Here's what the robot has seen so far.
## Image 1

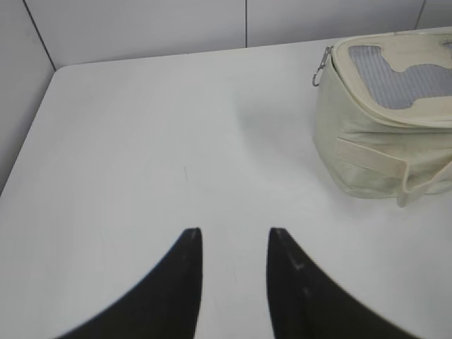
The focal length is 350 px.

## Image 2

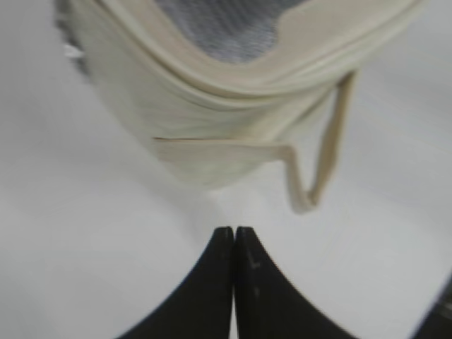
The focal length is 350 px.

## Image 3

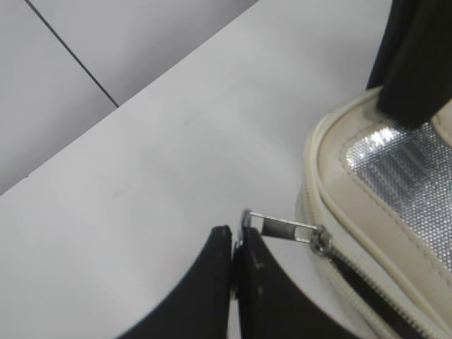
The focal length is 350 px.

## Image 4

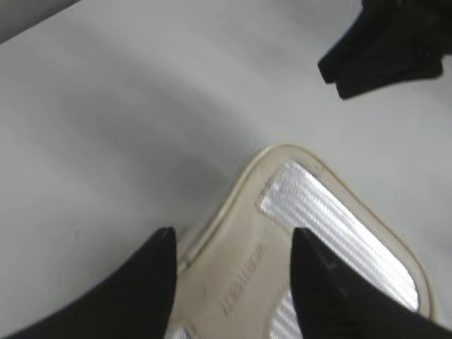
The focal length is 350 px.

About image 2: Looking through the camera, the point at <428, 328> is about 25.4 cm away.
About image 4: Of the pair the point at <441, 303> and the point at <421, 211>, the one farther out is the point at <421, 211>.
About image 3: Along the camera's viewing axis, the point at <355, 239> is 12.9 cm out.
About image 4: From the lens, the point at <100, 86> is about 39.6 cm away.
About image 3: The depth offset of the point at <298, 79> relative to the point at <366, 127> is 21.9 cm.
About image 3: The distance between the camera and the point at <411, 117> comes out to 14.8 cm.
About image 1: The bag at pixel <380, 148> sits 36.4 cm from the camera.
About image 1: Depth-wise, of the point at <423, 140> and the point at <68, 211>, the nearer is the point at <423, 140>.
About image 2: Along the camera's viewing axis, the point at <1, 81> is 27.6 cm out.
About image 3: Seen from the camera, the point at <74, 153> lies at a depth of 41.7 cm.
